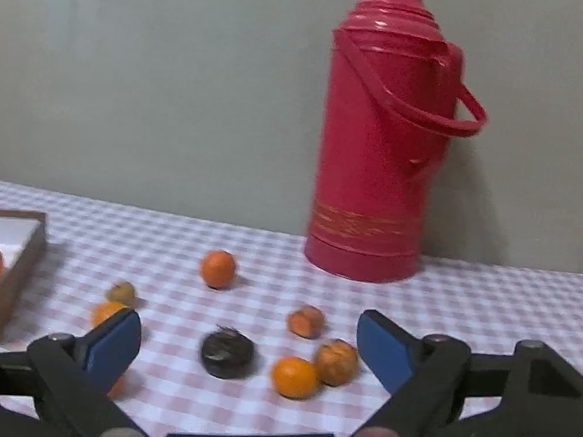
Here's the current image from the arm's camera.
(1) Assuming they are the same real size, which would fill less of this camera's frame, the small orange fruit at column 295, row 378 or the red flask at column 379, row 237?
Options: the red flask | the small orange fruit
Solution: the red flask
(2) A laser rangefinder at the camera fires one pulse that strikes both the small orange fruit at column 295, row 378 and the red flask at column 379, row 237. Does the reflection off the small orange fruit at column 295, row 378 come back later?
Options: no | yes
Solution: no
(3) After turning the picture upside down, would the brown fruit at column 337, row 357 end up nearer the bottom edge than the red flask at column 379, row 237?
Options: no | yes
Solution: no
